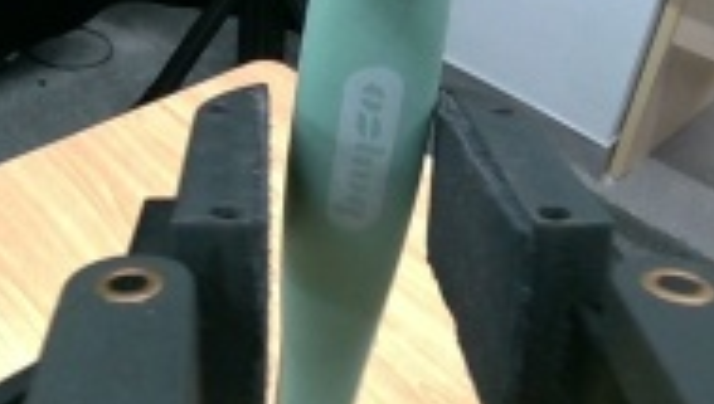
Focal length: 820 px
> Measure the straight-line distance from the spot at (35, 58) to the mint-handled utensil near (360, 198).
1940 millimetres.
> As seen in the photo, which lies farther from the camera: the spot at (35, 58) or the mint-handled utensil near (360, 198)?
The spot at (35, 58).
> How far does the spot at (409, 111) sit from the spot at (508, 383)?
32 millimetres.
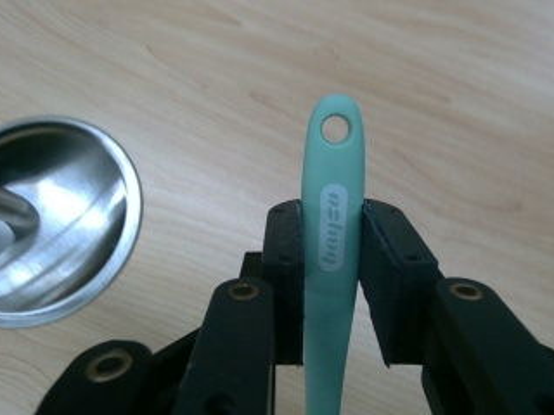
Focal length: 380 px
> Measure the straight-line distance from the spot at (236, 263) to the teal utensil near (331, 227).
164 millimetres.
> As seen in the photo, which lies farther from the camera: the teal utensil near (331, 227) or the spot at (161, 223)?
The spot at (161, 223).
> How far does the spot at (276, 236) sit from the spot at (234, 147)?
198 millimetres.
